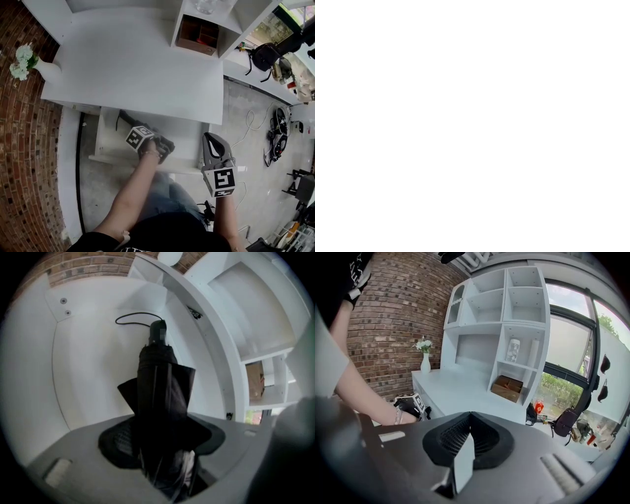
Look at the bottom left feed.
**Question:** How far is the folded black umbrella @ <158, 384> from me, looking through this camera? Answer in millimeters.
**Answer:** 73 millimeters

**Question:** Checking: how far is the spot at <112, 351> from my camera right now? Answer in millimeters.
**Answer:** 122 millimeters

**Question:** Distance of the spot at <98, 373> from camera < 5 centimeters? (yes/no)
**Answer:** No

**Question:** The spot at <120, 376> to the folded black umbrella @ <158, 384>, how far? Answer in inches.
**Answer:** 3.4 inches

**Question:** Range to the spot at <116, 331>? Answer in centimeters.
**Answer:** 12.9 centimeters

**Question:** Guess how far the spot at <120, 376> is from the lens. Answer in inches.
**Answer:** 4.9 inches

